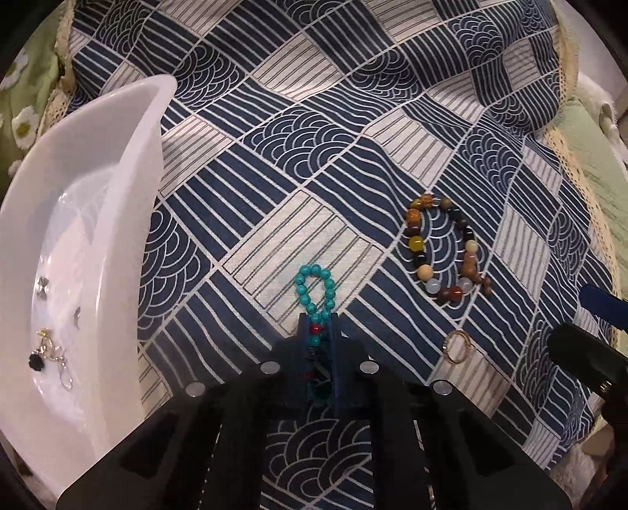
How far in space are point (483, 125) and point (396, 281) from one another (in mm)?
241

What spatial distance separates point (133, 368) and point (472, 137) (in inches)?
14.16

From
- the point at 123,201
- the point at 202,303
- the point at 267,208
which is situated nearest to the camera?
the point at 123,201

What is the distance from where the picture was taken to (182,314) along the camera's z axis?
126 mm

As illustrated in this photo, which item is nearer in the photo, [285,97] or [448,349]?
[448,349]

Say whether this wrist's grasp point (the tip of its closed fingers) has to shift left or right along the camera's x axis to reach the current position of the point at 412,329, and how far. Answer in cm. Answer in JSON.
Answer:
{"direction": "right", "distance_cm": 6.0}

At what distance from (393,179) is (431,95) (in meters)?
0.174

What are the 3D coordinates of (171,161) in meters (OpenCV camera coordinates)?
(-0.119, -0.084, 0.165)

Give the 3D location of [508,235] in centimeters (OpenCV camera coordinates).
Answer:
(17.5, -2.2, 16.5)

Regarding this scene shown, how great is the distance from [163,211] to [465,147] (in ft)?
0.939

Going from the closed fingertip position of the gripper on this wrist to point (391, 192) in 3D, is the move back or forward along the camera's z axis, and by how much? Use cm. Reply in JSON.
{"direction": "forward", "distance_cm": 3.3}

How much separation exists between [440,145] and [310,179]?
5.52 inches

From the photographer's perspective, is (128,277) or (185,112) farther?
(185,112)

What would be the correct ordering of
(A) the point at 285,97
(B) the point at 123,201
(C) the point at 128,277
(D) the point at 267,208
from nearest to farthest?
(B) the point at 123,201, (C) the point at 128,277, (D) the point at 267,208, (A) the point at 285,97

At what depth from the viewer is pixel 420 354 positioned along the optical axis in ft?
0.419

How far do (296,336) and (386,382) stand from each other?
44mm

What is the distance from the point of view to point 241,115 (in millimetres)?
184

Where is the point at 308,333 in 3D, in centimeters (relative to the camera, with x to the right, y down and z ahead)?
(-0.2, 3.2, 10.4)

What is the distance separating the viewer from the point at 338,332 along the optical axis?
0.102m

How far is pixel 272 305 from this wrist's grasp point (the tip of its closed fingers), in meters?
0.025

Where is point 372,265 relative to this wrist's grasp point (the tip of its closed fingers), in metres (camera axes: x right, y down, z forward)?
(0.036, -0.032, 0.013)

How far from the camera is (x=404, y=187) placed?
6.63 inches

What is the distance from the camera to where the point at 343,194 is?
0.160m

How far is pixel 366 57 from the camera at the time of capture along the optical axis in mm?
189

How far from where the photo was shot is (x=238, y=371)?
0.387 feet

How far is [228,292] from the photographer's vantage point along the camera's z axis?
133 millimetres

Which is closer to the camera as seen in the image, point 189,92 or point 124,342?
point 124,342
